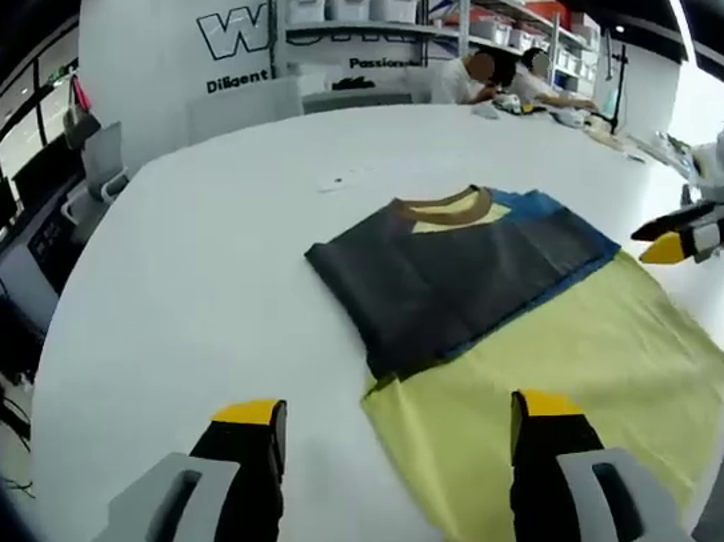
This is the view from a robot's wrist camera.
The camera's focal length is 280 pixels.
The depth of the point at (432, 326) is 0.187 m.
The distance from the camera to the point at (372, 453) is 0.134 m.
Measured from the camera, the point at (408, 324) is 0.190 m away.
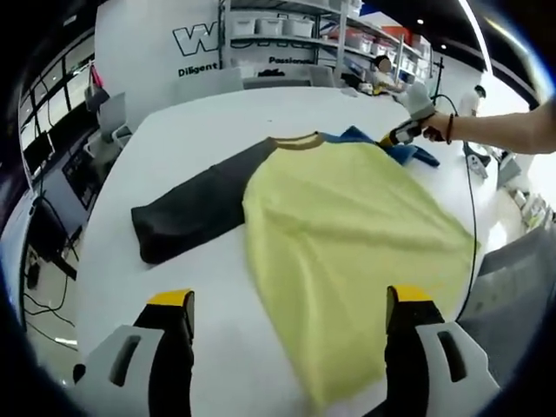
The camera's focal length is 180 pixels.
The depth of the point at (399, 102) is 1.061 m.
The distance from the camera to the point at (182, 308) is 0.070 m.
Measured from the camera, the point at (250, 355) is 0.124 m away.
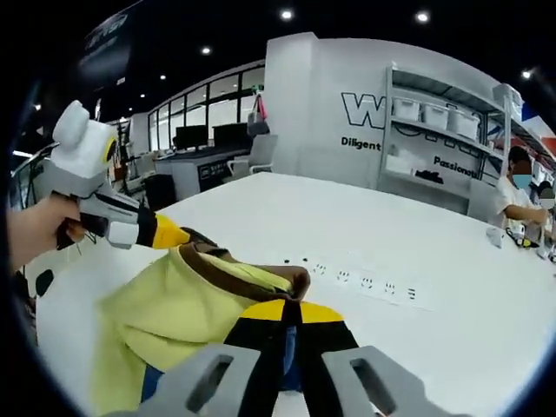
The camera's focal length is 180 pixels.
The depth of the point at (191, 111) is 3.613 m.
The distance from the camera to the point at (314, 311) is 0.092 m.
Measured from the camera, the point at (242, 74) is 2.761 m away.
